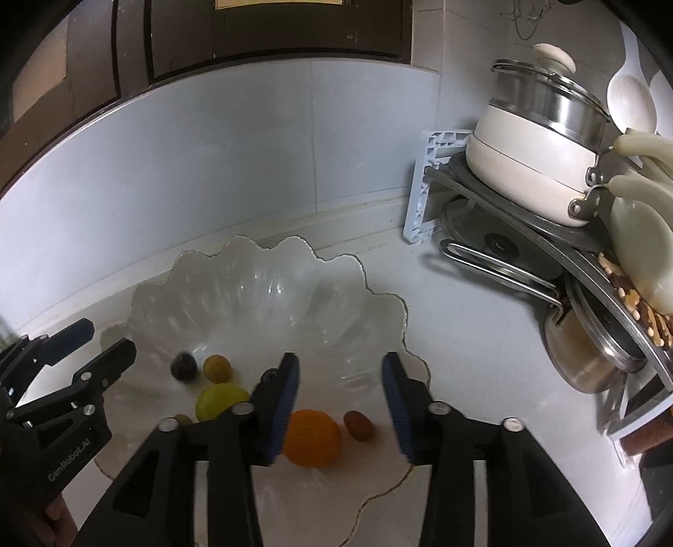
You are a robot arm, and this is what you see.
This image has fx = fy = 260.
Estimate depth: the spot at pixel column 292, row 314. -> The depth is 25.4 centimetres.
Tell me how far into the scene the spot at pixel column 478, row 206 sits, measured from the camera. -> The depth is 38.3 centimetres.
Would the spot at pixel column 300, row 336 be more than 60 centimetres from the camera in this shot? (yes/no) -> no
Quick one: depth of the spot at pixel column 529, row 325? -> I'd estimate 26.5 centimetres.
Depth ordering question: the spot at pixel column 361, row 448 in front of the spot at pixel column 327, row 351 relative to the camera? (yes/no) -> yes
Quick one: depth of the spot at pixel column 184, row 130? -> I'd say 18.6 centimetres.
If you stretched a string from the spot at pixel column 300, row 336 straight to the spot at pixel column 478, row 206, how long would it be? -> ~35.9 centimetres
